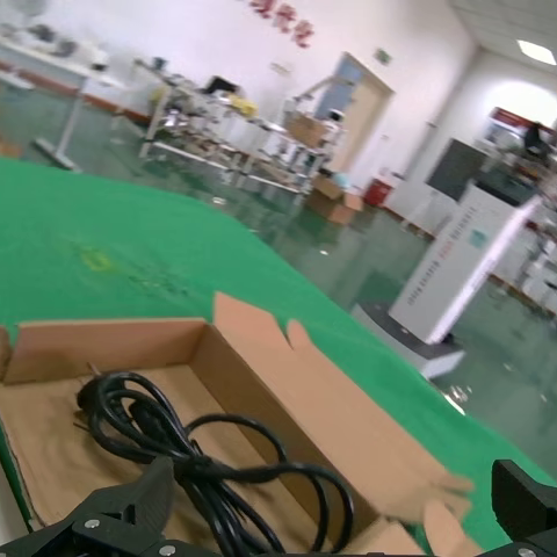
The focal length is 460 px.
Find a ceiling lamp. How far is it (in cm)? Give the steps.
Pixel: (536, 51)
Endpoints: (518, 46), (553, 58)
Apparent span = √((553 - 518)² + (58 - 46)²) = 37 px
Actual span ≈ 46.7 cm
Distance = focal length · actual span / apparent span = 460 · 46.7 / 37 = 580.6 cm
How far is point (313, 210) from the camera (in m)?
5.572
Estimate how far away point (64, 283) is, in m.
0.488
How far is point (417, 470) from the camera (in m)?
0.487
